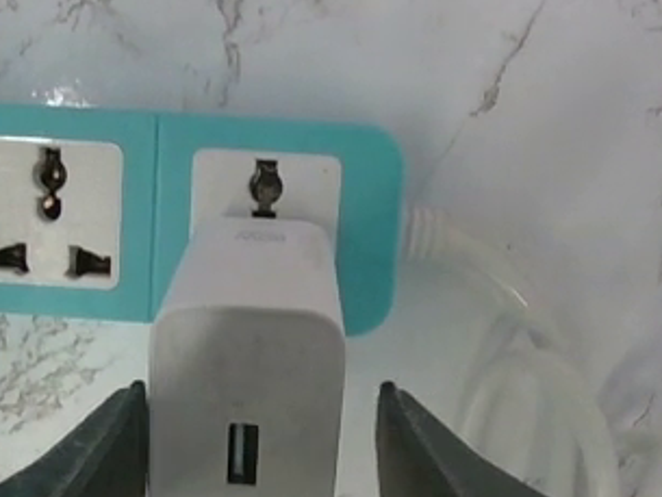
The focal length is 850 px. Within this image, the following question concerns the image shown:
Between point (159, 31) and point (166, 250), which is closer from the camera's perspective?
point (166, 250)

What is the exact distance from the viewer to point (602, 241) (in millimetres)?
227

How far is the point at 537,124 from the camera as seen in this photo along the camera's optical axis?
223 millimetres

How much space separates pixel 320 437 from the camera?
13.7 cm

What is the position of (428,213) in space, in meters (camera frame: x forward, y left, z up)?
(0.224, -0.025, 0.009)

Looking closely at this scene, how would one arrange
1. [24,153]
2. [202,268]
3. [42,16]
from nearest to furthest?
[202,268], [24,153], [42,16]

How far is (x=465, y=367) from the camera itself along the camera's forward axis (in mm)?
230

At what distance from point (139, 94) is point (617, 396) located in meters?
0.150

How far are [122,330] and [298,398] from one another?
0.104 m

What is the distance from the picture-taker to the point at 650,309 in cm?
22.9

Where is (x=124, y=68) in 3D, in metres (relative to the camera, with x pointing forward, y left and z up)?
(0.218, 0.053, 0.046)

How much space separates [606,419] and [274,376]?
0.429 ft

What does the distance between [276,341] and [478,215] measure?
10.5 cm

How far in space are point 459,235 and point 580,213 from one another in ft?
0.104

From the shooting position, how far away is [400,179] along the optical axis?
0.193 m

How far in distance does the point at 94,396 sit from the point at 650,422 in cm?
15.1

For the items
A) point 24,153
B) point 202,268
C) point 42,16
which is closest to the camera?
point 202,268

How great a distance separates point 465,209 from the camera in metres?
0.225

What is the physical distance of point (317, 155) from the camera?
0.192m

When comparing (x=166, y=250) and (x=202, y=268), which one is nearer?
(x=202, y=268)

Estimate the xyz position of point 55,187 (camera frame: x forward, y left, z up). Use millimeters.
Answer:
(192, 63, 14)

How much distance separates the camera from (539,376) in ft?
0.756
